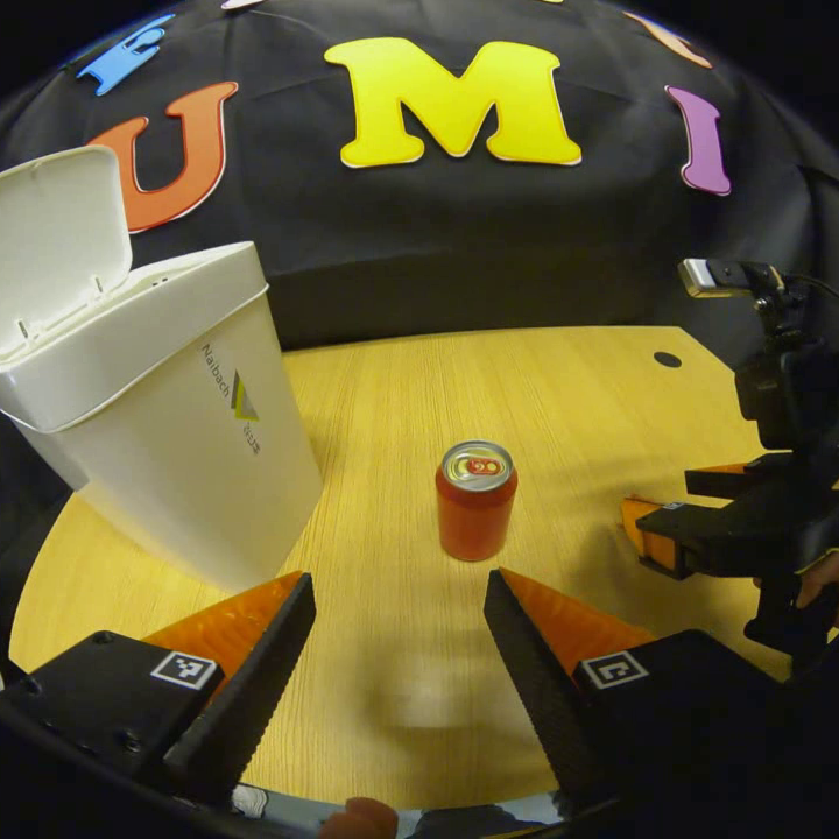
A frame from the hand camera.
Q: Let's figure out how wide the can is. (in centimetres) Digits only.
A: 5.4
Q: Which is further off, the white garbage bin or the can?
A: can
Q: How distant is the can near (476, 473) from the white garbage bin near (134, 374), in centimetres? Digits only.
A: 22.3
